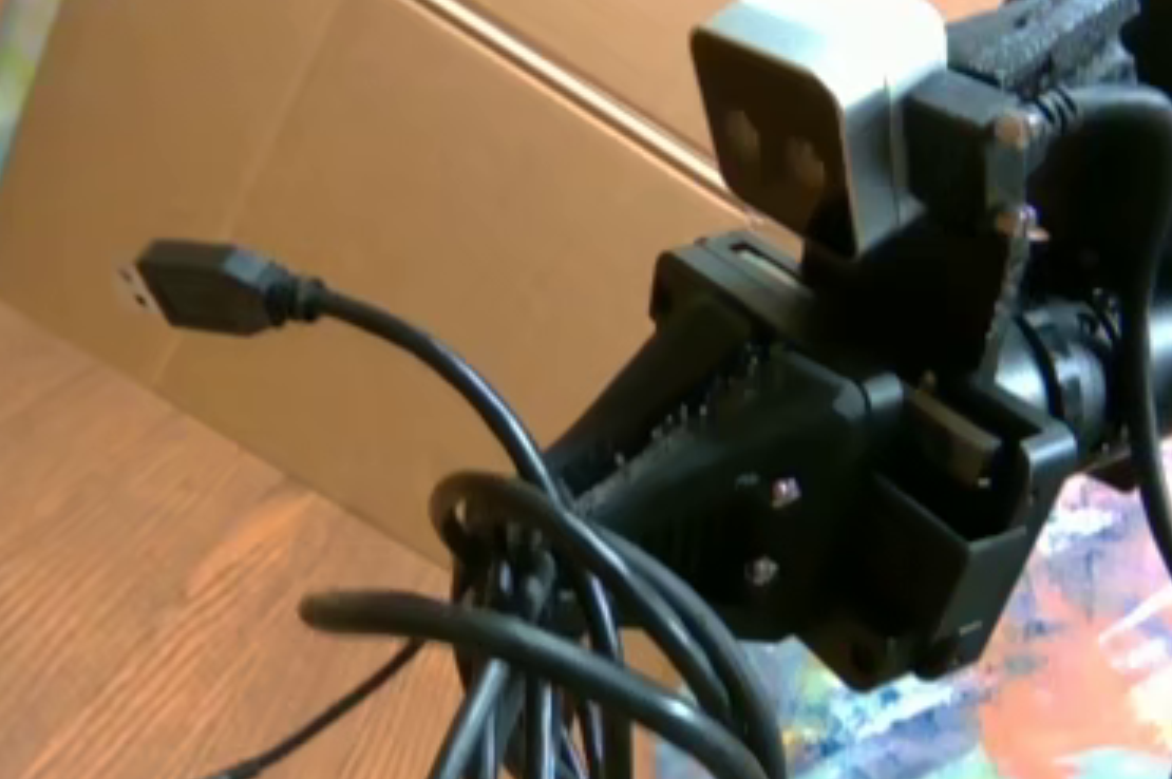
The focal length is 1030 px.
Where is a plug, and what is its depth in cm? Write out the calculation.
Position in the image: (226, 292)
Endpoints: (226, 330), (234, 245)
Span in pixels = √((234 − 226)² + (330 − 245)²) = 85 px
Physical span ≈ 1.5 cm
Distance = focal length × physical span / span in pixels = 1030 × 1.5 / 85 = 18.2 cm
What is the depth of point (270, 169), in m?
0.893
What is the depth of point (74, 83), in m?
0.899
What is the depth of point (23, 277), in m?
0.976
